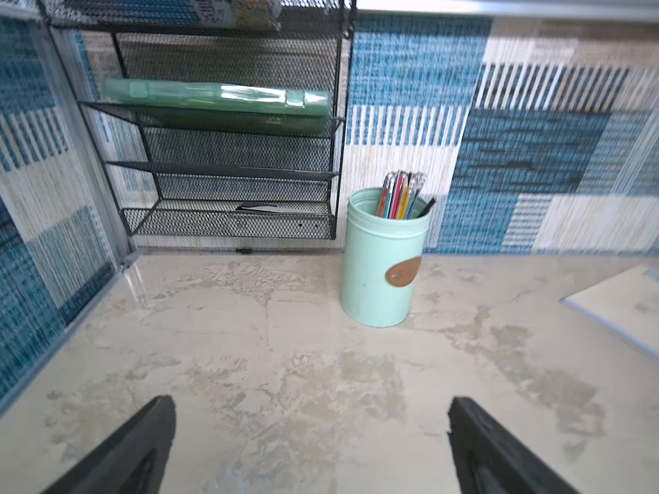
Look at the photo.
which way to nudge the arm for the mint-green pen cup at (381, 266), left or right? The mint-green pen cup at (381, 266)? right.
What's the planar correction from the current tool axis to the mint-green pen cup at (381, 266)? Move the gripper 8.3 centimeters right and 9.0 centimeters down.
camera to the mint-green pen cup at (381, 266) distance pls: It's about 35.4 centimeters away.
